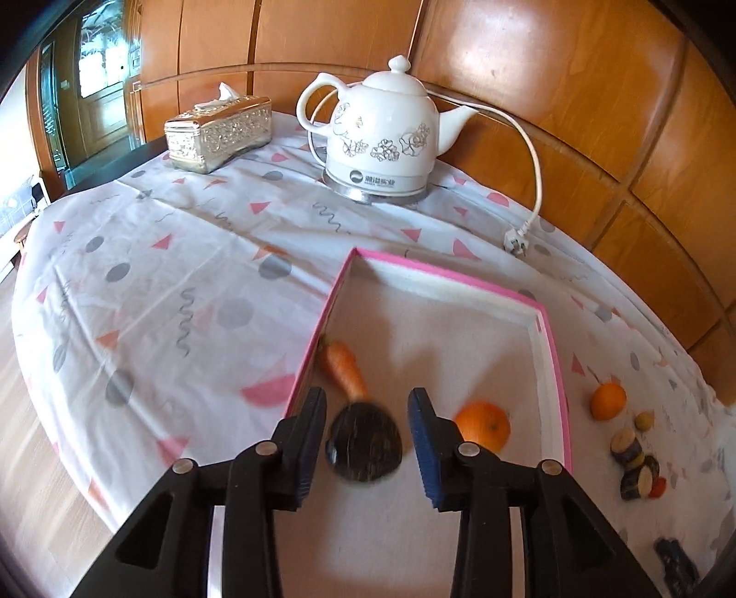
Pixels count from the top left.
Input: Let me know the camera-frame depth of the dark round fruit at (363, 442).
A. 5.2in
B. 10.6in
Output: A.
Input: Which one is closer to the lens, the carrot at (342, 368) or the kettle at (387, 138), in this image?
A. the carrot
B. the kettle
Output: A.
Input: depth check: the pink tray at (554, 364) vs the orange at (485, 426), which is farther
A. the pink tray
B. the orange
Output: A.
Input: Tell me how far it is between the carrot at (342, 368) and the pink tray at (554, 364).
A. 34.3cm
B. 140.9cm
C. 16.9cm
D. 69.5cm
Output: C.
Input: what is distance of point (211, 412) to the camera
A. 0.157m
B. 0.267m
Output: A.
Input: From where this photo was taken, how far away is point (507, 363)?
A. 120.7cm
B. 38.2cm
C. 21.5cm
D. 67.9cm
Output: C.
